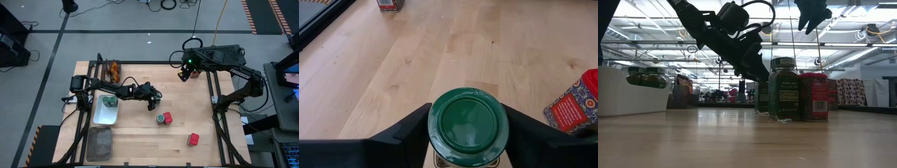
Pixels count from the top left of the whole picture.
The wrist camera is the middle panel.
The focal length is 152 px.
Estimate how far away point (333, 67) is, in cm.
24.4
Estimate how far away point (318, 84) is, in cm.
22.6
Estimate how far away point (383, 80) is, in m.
0.228
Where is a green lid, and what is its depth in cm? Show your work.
Position in the image: (438, 122)
Edges: (427, 127), (509, 127)
Size in the image = 509 - 427 = 82 px
Real size ≈ 4.3 cm
Distance from the camera = focal length · real size / size in the image = 152 · 4.3 / 82 = 8.0 cm
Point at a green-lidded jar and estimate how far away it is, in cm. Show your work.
Position in the image: (468, 125)
Edges: (428, 127), (508, 127)
Size in the image = 508 - 428 = 80 px
Real size ≈ 4.2 cm
Distance from the camera = focal length · real size / size in the image = 152 · 4.2 / 80 = 8.0 cm
